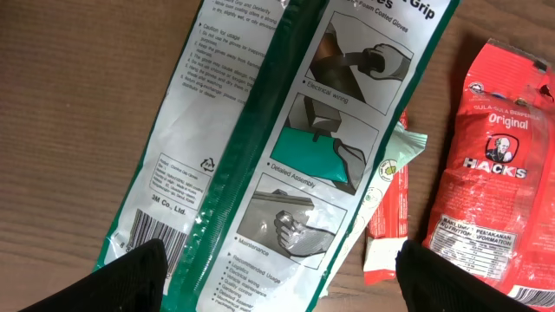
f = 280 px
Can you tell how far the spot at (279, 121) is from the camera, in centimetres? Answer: Looks like 14.9 centimetres.
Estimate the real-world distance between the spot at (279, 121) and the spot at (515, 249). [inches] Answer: roughly 6.4 inches
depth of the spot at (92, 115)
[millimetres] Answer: Somewhere near 175 millimetres.
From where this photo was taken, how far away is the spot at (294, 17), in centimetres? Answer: It's about 14.6 centimetres away.
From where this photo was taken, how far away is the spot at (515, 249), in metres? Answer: Roughly 0.168 metres.
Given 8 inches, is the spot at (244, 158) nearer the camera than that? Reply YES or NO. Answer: YES
